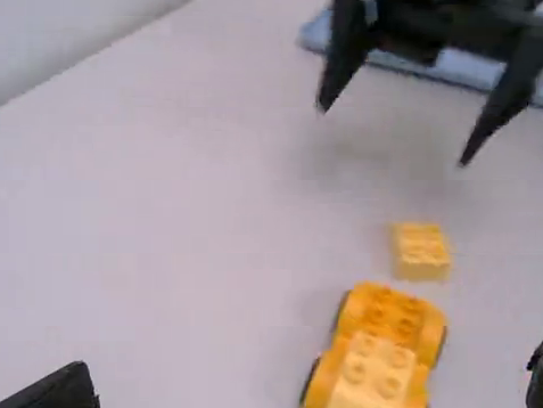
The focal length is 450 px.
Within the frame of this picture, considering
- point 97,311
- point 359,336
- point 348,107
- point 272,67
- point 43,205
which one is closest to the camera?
point 359,336

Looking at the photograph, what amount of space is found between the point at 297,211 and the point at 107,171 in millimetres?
159

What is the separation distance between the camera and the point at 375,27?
312mm

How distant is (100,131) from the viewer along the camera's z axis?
414mm

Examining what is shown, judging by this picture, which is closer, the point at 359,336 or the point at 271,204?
the point at 359,336

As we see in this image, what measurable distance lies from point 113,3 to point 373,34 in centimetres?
37.2

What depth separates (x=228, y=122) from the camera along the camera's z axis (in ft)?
1.401

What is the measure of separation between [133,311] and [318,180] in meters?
0.175

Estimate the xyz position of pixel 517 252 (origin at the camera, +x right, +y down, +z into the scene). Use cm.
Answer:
(18.1, 3.6, 31.1)

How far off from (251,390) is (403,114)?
0.316 m

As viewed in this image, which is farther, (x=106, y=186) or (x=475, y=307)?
(x=106, y=186)

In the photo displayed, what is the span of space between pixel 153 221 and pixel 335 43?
0.177 metres

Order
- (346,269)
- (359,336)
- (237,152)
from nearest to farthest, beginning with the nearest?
(359,336) < (346,269) < (237,152)

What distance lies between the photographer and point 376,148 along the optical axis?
0.401m

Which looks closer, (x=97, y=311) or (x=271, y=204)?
(x=97, y=311)

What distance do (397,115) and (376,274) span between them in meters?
0.209

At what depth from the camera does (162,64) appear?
51.0cm

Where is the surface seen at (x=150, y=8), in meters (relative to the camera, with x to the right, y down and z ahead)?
(-0.158, -0.258, 0.610)

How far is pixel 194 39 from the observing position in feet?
1.839

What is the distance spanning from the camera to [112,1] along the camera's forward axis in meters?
0.550

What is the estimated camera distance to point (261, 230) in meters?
0.325

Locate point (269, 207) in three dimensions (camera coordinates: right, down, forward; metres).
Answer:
(-0.001, 0.003, 0.343)

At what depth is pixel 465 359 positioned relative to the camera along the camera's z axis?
250 millimetres
